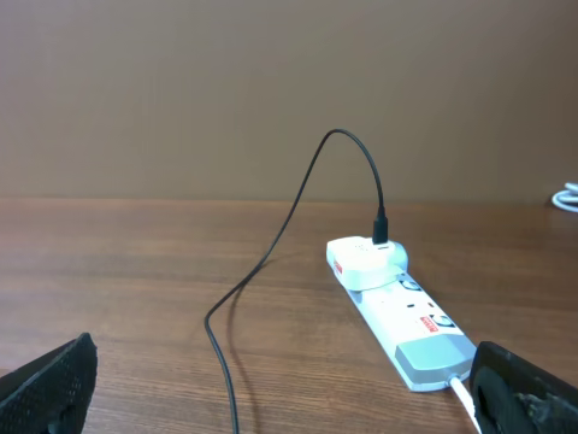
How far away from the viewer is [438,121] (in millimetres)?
554

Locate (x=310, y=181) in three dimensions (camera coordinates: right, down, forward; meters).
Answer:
(0.033, -0.056, 0.619)

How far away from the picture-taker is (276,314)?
15.17 inches

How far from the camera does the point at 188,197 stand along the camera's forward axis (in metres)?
0.658

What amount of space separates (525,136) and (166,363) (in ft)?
1.781

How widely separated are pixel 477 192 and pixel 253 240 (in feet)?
1.142

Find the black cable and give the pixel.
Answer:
(265, 261)

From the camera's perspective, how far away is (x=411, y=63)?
525mm

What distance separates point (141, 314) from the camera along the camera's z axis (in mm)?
393

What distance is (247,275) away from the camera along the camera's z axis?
44.8 centimetres

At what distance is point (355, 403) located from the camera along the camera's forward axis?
29.2 centimetres

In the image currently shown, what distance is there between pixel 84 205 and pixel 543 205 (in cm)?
72.4

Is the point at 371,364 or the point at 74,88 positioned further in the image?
the point at 74,88

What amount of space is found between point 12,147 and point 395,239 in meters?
0.649

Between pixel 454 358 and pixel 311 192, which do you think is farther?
pixel 311 192

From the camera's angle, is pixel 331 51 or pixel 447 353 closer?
pixel 447 353

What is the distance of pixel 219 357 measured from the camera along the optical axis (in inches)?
13.27

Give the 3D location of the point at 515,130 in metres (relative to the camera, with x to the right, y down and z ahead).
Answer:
(0.317, -0.120, 0.546)

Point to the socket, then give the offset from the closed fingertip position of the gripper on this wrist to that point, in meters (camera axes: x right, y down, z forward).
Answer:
(402, 300), offset (0.105, 0.042, 0.262)
